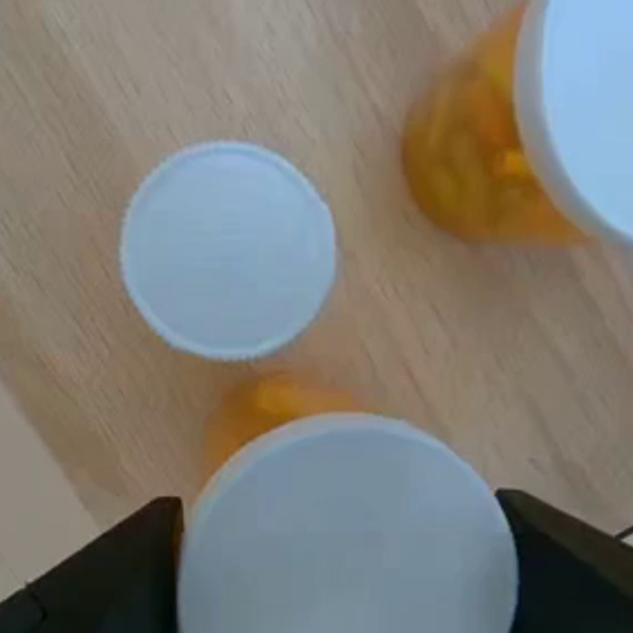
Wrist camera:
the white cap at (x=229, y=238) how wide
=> 26mm
